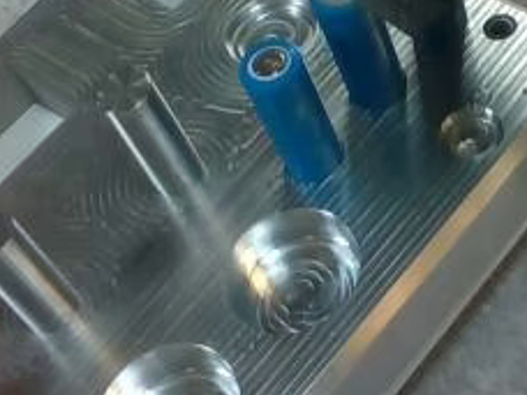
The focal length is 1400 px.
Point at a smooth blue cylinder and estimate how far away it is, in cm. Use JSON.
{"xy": [276, 75], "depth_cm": 38.2}
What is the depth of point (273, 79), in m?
0.381
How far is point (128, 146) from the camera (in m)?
0.408
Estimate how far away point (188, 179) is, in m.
0.424
